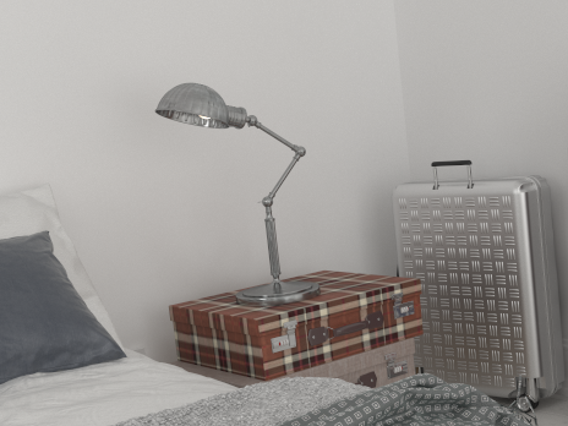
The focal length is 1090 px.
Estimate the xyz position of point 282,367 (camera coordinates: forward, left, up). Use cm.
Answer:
(320, 0, -46)

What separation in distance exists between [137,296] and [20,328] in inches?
38.4

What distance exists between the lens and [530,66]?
12.6 ft

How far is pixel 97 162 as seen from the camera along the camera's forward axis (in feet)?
11.9

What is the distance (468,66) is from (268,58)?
0.76 m

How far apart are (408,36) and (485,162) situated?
0.63 meters

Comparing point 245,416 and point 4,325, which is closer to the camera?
point 245,416

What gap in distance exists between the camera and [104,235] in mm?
3647

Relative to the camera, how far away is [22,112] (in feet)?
11.4

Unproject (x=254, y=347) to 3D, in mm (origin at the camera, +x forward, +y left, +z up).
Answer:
(3190, 86, -393)

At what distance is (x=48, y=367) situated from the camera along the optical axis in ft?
9.19

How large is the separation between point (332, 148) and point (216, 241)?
0.63 m

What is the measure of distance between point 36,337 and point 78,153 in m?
0.96

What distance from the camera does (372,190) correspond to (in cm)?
432

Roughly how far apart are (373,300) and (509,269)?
1.95ft

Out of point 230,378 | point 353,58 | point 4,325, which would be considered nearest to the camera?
point 4,325

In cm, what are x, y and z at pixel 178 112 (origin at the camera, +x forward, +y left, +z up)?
(339, 32, 31)

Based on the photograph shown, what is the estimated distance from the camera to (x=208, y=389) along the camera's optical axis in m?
2.53

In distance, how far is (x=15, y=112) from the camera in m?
3.46

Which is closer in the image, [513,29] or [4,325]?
[4,325]

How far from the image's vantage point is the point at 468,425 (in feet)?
6.31

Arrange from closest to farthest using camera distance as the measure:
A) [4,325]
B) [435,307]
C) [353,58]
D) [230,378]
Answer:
[4,325] → [230,378] → [435,307] → [353,58]

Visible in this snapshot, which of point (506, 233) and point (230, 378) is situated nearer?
point (230, 378)
